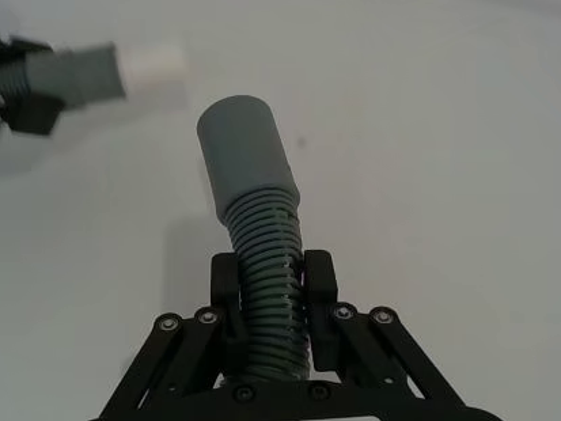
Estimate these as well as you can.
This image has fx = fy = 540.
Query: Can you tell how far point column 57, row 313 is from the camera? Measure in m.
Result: 0.200 m.
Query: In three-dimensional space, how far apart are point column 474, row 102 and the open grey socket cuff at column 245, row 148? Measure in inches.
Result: 5.2 in.
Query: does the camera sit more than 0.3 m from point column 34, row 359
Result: No.
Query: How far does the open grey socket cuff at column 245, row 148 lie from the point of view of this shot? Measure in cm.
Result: 18.3 cm.
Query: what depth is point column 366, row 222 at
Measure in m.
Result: 0.226 m.
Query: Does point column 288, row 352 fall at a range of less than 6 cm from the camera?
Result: No.
